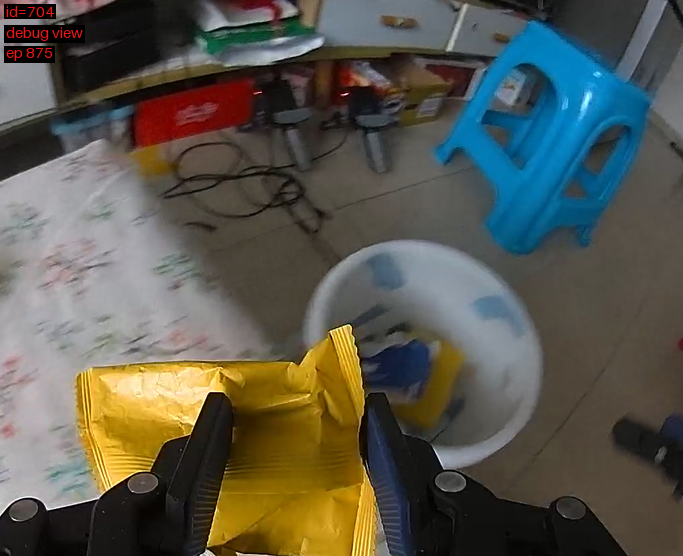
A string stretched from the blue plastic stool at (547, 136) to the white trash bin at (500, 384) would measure 65.0 centimeters.
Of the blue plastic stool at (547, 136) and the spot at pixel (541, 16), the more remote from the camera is the spot at pixel (541, 16).
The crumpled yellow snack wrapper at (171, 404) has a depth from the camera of 11.4 centimeters.
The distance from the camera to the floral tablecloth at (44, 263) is 24.0 centimeters.
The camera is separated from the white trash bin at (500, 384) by 33.9 centimeters.
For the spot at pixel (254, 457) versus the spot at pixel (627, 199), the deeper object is the spot at pixel (627, 199).
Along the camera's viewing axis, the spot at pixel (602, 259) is 97.1 centimeters out.
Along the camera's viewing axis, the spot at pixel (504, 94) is 138.4 centimeters out.
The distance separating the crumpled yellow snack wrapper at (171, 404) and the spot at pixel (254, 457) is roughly 3.1 centimeters.
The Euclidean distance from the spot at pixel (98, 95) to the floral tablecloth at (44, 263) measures 50.1 centimeters.
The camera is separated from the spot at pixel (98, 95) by 57.4 centimeters.
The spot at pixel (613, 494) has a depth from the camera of 55.7 centimeters.
